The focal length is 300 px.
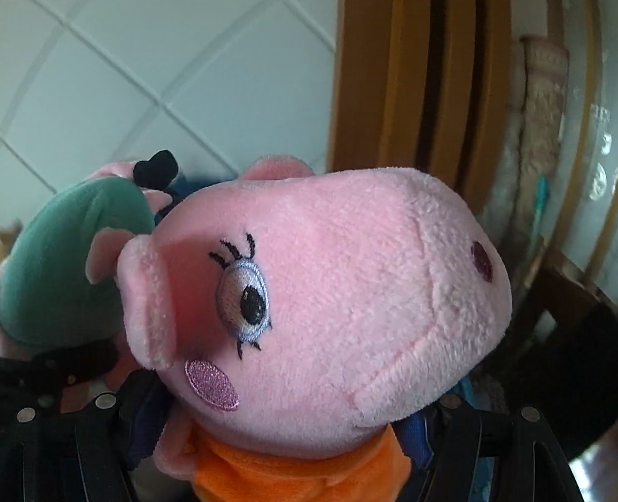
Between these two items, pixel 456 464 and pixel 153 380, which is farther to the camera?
pixel 153 380

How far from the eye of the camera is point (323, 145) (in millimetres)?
778

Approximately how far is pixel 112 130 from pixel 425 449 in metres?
0.871

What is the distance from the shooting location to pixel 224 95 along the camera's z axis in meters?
0.660

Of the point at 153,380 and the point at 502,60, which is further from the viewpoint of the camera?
the point at 502,60

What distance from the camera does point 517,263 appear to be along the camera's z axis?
2.918ft

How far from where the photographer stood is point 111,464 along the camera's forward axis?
0.044 metres

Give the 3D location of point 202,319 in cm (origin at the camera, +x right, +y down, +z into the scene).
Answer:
(-2.5, 1.6, 6.7)

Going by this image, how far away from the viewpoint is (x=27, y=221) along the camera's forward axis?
0.669m

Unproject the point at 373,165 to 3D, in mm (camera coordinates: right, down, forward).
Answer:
(162, -210, 719)

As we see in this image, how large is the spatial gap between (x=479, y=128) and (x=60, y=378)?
35.36 inches

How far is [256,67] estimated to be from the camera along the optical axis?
2.098 ft

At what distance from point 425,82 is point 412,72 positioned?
0.135 feet

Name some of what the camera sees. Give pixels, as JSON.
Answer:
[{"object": "orange garment", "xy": [305, 499]}]

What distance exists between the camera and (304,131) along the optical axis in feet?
2.453

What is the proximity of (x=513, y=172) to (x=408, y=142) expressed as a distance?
1.374ft

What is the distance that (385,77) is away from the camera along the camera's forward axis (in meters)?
0.606

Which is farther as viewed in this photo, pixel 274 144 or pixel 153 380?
pixel 274 144
